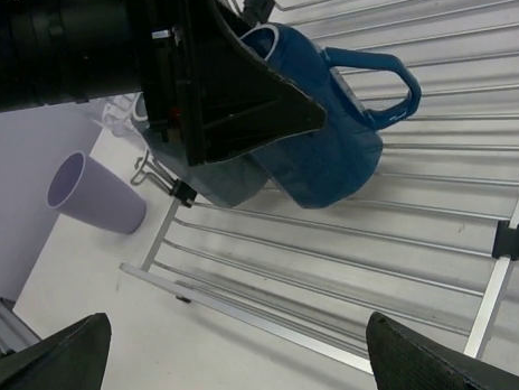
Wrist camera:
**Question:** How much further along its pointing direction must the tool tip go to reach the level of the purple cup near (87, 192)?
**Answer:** 30 cm more.

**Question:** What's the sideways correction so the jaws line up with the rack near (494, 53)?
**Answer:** Looks like 20 cm to the right.

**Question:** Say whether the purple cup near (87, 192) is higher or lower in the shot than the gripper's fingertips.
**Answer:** The purple cup near (87, 192) is higher in the shot.

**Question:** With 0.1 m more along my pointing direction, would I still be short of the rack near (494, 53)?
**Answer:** yes

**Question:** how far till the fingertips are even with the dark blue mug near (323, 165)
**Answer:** Estimated 15 cm.

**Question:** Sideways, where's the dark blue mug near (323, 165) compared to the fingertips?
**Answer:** My estimate is 6 cm to the right.

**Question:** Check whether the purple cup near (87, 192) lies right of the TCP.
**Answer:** no

